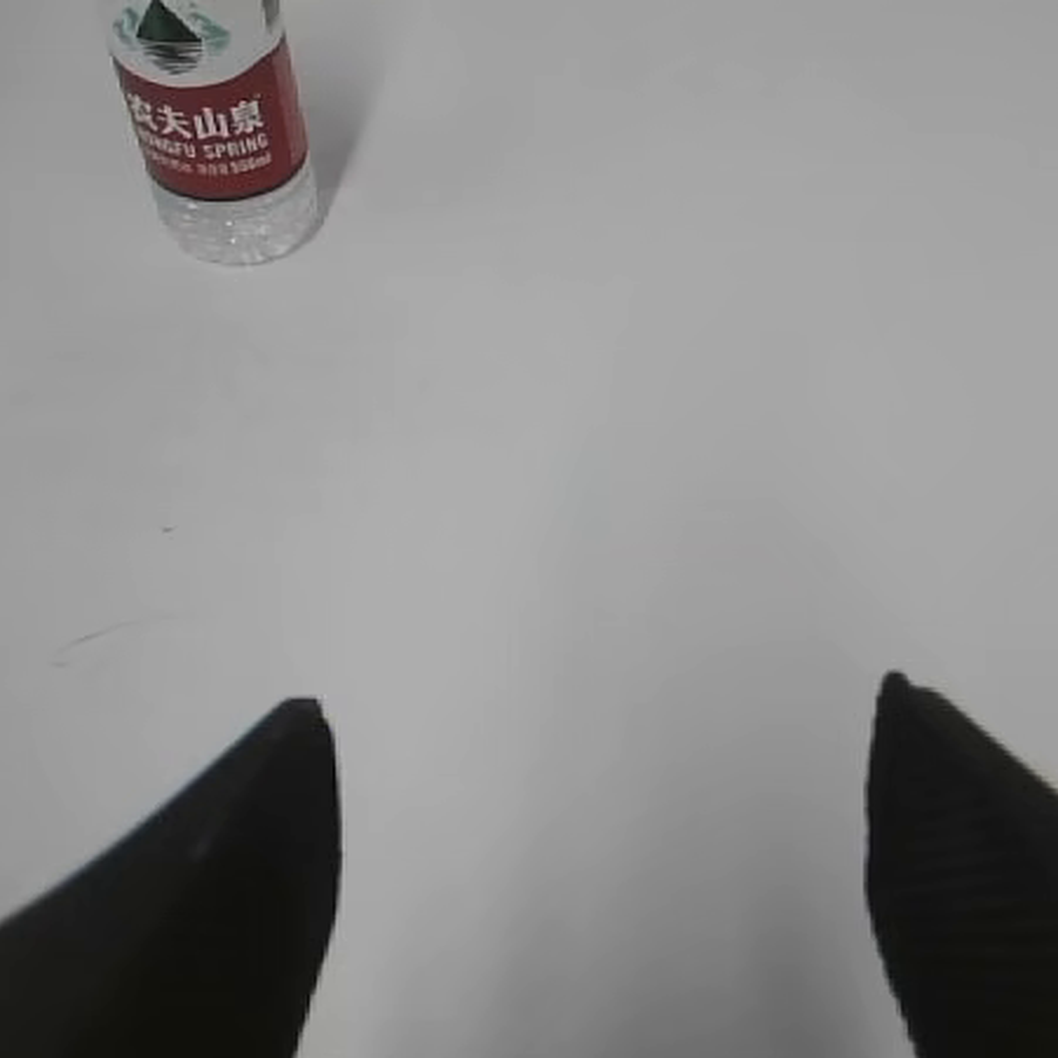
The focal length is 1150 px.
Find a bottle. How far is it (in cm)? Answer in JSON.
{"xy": [207, 130], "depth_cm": 43.4}
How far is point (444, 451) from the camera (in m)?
0.429
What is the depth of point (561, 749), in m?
0.362
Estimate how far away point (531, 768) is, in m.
0.357
